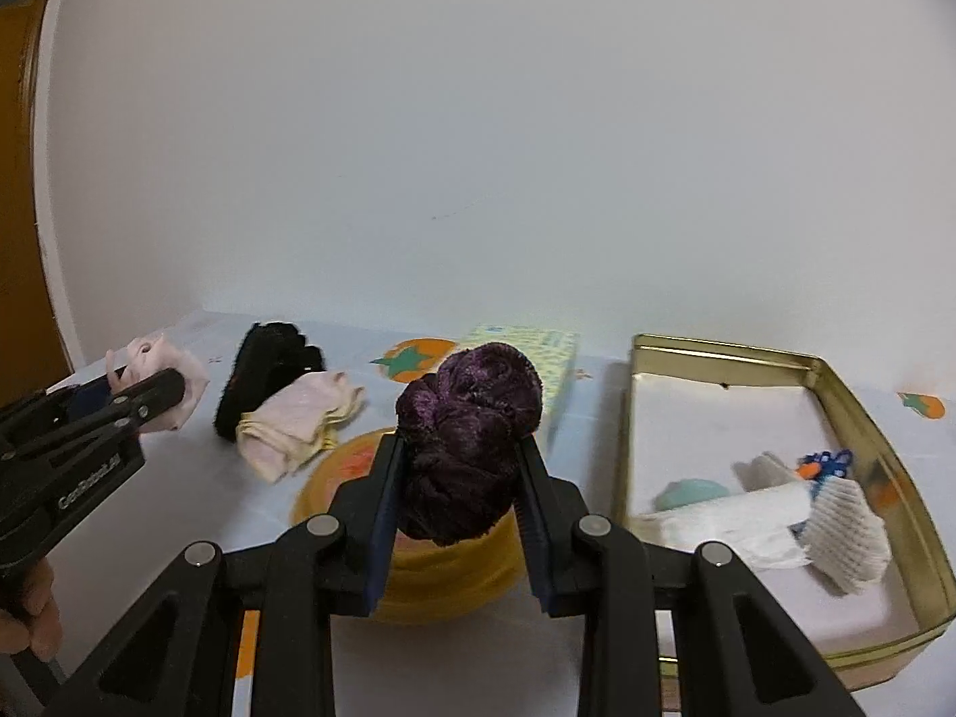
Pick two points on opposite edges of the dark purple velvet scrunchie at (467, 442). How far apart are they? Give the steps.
Real size: about 5.3 cm
Edges: (468, 347), (472, 539)
Size in pixels = sqrt((472 - 468)^2 + (539 - 347)^2) = 192 px
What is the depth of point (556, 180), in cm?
35.4
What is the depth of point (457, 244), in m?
0.418
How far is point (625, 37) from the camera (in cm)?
26.9
